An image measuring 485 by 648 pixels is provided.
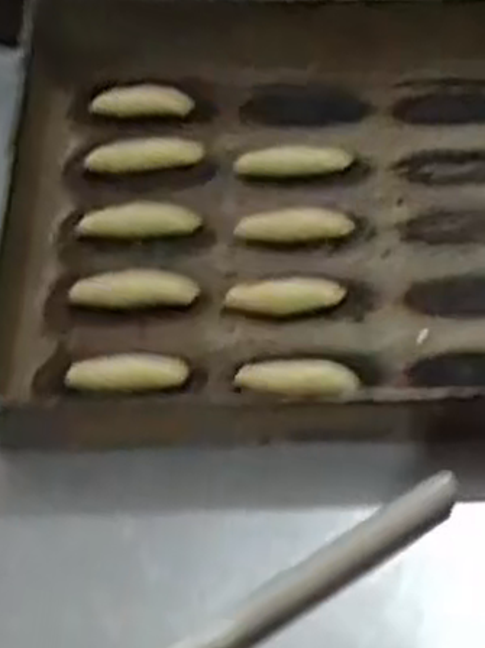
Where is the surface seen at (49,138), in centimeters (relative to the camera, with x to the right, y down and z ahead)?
(-13.2, -12.6, 78.3)

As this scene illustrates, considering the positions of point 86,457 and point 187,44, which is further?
point 187,44

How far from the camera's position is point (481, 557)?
0.600m

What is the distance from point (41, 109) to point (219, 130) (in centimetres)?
12.5

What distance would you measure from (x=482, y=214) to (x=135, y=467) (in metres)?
0.308

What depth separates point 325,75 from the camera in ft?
2.689

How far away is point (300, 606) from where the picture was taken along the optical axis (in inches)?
22.92

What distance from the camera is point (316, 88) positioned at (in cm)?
81.8

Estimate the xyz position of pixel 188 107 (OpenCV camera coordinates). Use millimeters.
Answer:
(-38, -156, 824)

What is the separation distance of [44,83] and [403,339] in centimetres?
31.9

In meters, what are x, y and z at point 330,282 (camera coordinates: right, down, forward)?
(0.059, -0.026, 0.719)

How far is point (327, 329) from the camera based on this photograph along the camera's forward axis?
70.3 cm

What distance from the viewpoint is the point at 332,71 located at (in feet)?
2.688

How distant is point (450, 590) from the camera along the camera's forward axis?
599 millimetres

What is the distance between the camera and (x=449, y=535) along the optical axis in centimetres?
60.0

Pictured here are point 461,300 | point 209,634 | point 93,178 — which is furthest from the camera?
point 93,178

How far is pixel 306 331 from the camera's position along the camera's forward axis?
701 millimetres

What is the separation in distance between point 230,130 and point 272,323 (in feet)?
0.577

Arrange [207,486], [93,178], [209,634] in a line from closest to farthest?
[209,634] → [207,486] → [93,178]

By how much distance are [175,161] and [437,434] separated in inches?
11.38

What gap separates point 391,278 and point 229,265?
0.358 ft

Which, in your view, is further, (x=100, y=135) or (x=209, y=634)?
(x=100, y=135)

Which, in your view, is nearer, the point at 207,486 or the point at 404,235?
the point at 207,486
